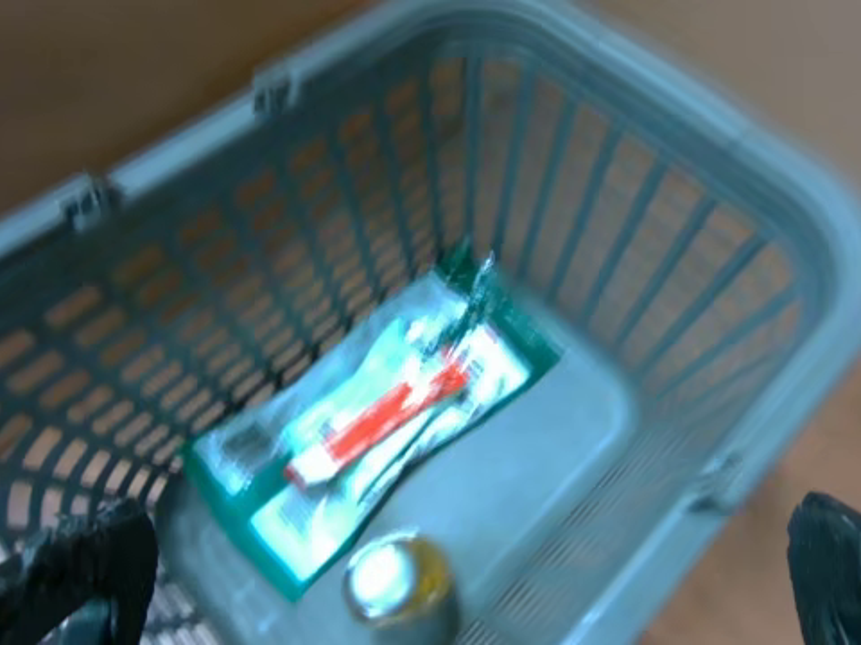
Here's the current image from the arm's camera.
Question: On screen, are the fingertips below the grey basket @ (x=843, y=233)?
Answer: yes

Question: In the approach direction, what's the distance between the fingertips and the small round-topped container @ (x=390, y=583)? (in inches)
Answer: approx. 4.9 in

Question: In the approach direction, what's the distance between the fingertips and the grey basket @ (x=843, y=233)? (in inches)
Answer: approx. 7.0 in

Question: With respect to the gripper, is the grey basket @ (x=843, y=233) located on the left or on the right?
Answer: right

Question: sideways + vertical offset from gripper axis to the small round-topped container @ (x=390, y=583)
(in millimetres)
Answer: 46 mm to the left / 164 mm down

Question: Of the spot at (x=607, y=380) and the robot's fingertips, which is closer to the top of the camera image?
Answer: the spot at (x=607, y=380)

